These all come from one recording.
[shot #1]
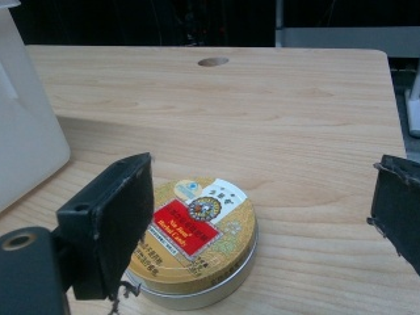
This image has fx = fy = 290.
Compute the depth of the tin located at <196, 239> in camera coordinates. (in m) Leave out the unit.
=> 0.136
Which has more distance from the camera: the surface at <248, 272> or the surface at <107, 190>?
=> surface at <248, 272>
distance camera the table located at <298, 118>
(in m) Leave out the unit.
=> 0.268
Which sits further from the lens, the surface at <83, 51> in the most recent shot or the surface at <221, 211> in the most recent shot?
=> surface at <83, 51> in the most recent shot
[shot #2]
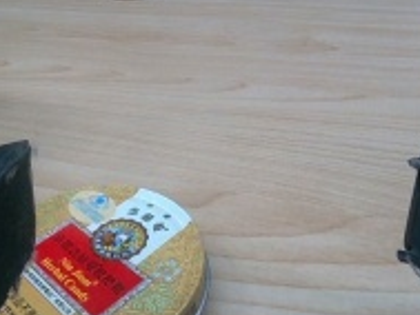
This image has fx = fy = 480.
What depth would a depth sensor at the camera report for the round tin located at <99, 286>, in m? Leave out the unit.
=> 0.136
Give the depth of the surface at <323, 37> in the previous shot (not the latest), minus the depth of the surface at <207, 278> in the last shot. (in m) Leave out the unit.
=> 1.302
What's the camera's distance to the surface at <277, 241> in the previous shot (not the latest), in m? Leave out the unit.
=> 0.157
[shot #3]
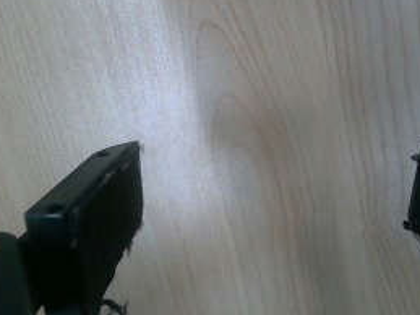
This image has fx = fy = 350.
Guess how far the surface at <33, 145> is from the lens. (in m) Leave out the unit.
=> 0.163
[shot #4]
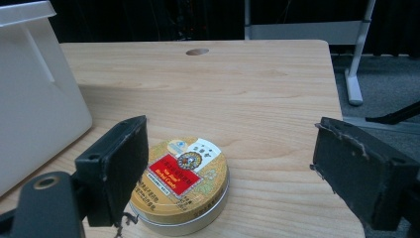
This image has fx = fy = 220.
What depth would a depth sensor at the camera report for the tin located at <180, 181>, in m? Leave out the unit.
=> 0.140
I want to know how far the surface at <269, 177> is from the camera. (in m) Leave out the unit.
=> 0.163
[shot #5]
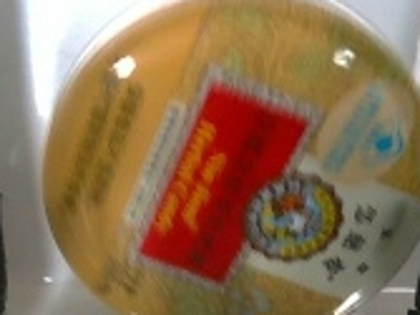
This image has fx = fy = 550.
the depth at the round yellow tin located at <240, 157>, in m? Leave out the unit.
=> 0.094
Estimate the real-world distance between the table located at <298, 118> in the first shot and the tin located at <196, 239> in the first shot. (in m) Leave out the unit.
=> 0.178
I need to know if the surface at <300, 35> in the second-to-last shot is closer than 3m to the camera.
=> Yes
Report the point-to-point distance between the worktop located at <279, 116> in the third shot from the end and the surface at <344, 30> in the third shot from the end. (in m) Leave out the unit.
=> 0.043
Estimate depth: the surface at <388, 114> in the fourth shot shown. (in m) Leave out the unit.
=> 1.129
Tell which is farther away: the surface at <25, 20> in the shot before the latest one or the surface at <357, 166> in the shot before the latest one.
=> surface at <25, 20> in the shot before the latest one
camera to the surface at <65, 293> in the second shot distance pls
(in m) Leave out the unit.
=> 0.134
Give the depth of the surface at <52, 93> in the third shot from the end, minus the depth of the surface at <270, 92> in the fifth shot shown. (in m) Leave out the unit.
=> 0.067
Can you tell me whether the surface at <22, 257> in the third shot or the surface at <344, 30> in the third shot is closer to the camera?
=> surface at <22, 257> in the third shot
